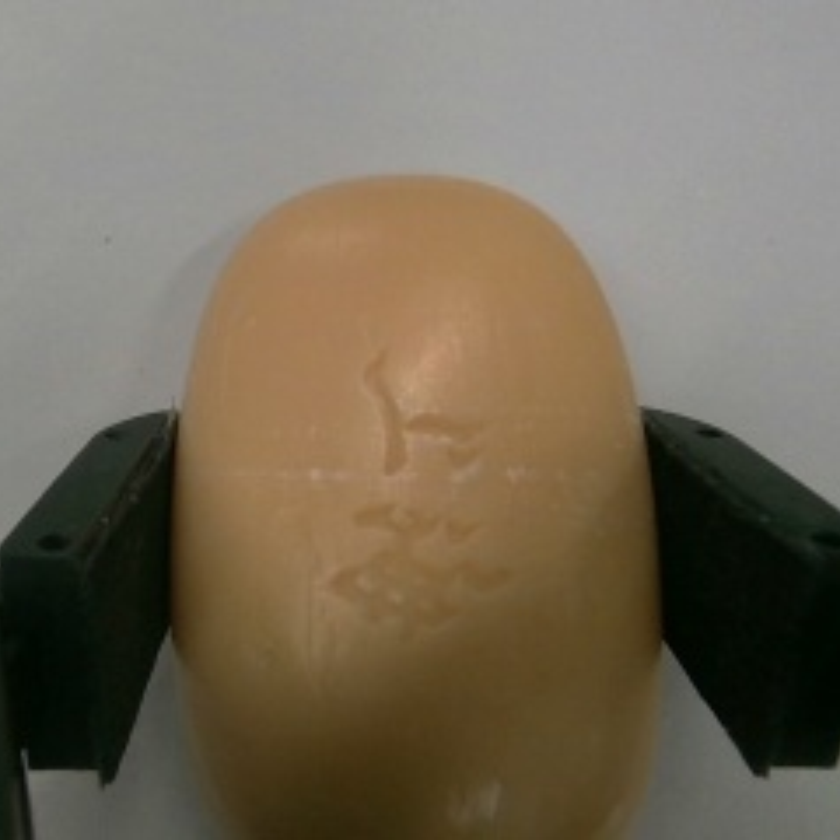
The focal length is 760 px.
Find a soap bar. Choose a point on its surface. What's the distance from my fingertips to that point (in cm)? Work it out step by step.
Where the fingertips would meet: at (390, 470), depth ≈ 11.4 cm
Soap bar: at (414, 589), depth ≈ 6.9 cm
Forward = object depth - fingertip depth = 6.9 - 11.4 = -4.5 cm
Right of the fingertips ≈ -0.2 cm
Down from the fingertips ≈ 0.8 cm
Total distance = sqrt(forward^2 + right^2 + down^2) = sqrt((-4.5)^2 + (-0.2)^2 + 0.8^2) = 4.6 cm
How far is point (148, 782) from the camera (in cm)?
9.8
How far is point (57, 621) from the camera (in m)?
0.065
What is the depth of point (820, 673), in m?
0.066
